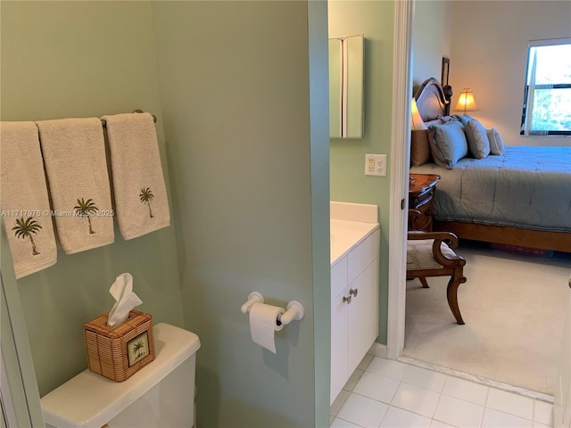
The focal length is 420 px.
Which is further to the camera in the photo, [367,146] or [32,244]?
[367,146]

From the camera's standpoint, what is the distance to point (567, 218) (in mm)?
3385

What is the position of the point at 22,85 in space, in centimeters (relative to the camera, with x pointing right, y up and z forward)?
(-66, 32, 105)

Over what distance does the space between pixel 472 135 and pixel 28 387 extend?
4.56 m

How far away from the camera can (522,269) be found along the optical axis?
11.6 ft

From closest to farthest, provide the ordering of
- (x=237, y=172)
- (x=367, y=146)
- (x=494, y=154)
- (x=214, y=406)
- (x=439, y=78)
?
(x=237, y=172) < (x=214, y=406) < (x=367, y=146) < (x=494, y=154) < (x=439, y=78)

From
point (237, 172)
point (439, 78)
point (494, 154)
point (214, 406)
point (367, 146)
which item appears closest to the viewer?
point (237, 172)

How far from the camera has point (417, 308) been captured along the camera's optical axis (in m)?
2.95

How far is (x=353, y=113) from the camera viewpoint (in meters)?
2.11

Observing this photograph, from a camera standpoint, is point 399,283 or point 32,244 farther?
point 399,283

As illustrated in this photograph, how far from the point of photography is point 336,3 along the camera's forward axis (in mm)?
2090

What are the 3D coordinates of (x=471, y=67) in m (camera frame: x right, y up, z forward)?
(2.79, 2.20, 6.30)

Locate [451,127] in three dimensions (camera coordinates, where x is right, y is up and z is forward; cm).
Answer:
(166, 87, 420)

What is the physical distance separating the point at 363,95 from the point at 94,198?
1.41 meters

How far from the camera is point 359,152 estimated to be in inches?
86.0

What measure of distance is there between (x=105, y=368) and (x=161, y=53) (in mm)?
1010

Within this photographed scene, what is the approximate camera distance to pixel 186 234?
5.05ft

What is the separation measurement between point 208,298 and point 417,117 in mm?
3007

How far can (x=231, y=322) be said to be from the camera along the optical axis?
4.99 feet

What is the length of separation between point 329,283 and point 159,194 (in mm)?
635

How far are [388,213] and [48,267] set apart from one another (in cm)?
157

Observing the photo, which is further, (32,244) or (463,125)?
(463,125)

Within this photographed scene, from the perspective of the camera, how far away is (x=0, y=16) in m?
0.98
